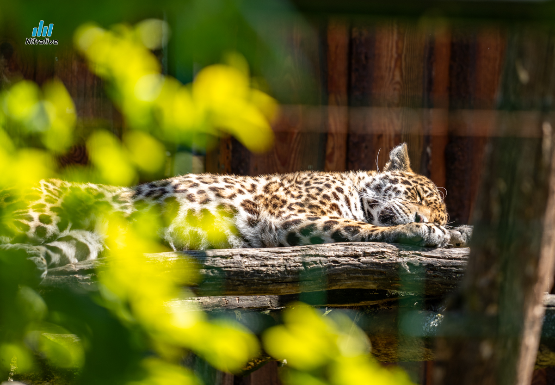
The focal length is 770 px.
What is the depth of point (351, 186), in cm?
289.5
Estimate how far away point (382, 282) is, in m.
2.227
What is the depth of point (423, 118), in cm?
311.4
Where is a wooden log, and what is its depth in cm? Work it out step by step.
Position in the image: (304, 269)
Endpoints: (44, 279), (464, 265)
Span in the image = √((464 − 44)² + (279 − 265)²) = 420 px
True span ≈ 120.0 cm
Depth = focal length × true span / span in the image = 770 × 120.0 / 420 = 220.0 cm
